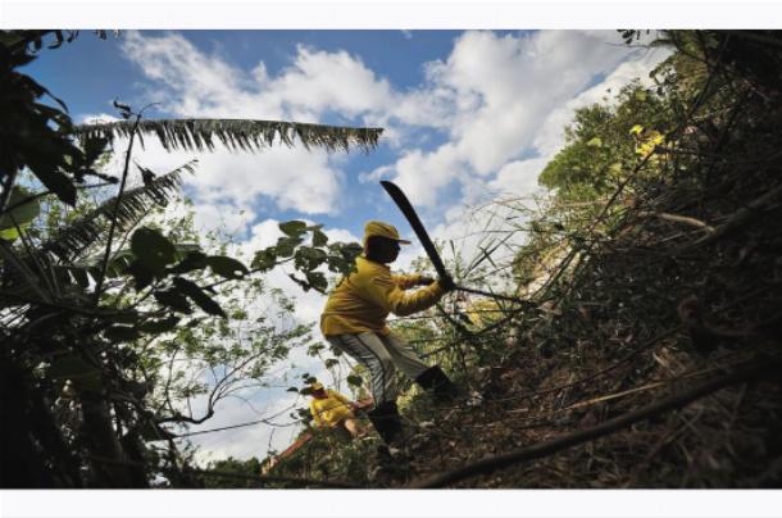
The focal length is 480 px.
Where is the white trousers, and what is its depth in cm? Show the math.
Pixel: (381, 359)
Opposite edges: (327, 336), (414, 378)
Span in the image = √((414 - 327)² + (378 - 336)²) = 97 px
Real span ≈ 55.2 cm
Depth = focal length · real span / span in the image = 480 · 55.2 / 97 = 273.2 cm
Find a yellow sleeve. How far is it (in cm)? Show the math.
Pixel: (399, 298)
Opposite edges: (362, 291), (437, 300)
Span in the image = √((437 - 362)² + (300 - 291)²) = 76 px
Real span ≈ 42.1 cm
Depth = focal length · real span / span in the image = 480 · 42.1 / 76 = 265.9 cm
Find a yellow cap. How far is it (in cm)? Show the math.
Pixel: (382, 232)
Opposite edges: (364, 227), (409, 241)
Span in the image = √((409 - 364)² + (241 - 227)²) = 47 px
Real span ≈ 29.1 cm
Depth = focal length · real span / span in the image = 480 · 29.1 / 47 = 297.2 cm
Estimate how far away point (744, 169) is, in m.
1.44
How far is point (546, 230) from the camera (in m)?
2.45
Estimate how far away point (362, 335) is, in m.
2.75
